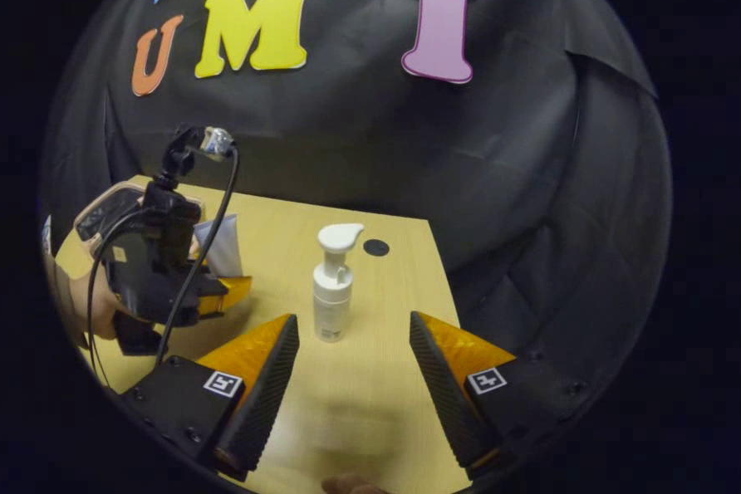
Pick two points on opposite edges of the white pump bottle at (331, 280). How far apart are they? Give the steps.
Actual span ≈ 4.4 cm
Endpoints: (313, 277), (352, 284)
Span in the image = √((352 - 313)² + (284 - 277)²) = 40 px
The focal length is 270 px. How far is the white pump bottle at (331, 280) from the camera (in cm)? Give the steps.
Depth = focal length · actual span / span in the image = 270 · 4.4 / 40 = 29.7 cm
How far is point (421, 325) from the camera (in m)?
0.12
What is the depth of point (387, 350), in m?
0.36
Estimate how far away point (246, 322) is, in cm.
38.2
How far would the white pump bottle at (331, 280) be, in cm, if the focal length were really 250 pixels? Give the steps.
Depth = focal length · actual span / span in the image = 250 · 4.4 / 40 = 27.5 cm
